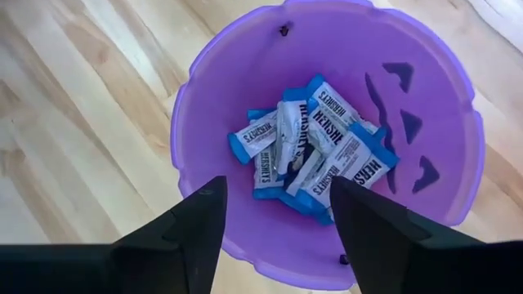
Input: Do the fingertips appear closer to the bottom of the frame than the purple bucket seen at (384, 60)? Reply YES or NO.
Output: YES.
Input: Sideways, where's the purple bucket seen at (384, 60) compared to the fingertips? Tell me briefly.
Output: 7.8 centimetres right, approximately.
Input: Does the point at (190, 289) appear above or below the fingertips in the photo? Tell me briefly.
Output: The point at (190, 289) appears below the fingertips in the photo.
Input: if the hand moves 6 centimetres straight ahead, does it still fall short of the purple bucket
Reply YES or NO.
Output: YES.
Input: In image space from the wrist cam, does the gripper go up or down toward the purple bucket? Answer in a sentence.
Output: Shift up.
